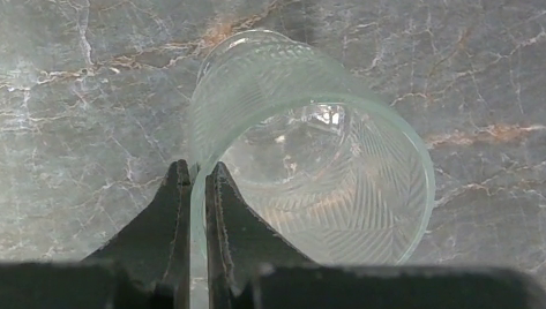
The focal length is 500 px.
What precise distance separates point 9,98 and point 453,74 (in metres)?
0.22

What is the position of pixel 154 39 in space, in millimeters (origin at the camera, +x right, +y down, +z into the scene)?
(-56, -54, 227)

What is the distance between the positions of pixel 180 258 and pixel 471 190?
0.25 m

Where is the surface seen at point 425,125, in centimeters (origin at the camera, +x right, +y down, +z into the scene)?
(7.9, -1.6, 27.5)

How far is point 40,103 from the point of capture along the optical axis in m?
0.23

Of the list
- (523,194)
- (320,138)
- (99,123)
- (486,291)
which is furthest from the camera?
(523,194)

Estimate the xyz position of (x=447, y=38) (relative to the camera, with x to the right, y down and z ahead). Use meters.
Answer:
(0.086, -0.059, 0.259)

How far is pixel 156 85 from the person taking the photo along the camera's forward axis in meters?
0.23

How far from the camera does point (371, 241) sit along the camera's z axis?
16.9 centimetres

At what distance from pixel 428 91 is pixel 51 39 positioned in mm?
190

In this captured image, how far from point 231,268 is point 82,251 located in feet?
0.69

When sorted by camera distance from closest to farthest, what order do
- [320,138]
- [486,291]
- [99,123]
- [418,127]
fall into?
1. [486,291]
2. [320,138]
3. [99,123]
4. [418,127]

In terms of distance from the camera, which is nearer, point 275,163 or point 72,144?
point 275,163

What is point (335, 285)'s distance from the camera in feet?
0.12

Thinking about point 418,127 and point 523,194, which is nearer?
point 418,127

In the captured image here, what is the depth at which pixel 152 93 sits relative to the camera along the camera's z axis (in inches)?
9.31

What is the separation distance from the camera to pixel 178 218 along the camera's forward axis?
9.8 cm

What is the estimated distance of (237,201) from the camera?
11.0cm

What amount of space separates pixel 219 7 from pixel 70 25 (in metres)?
0.07

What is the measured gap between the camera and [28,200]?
0.24 meters

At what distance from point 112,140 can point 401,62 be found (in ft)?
0.49

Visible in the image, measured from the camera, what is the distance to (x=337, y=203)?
0.19m
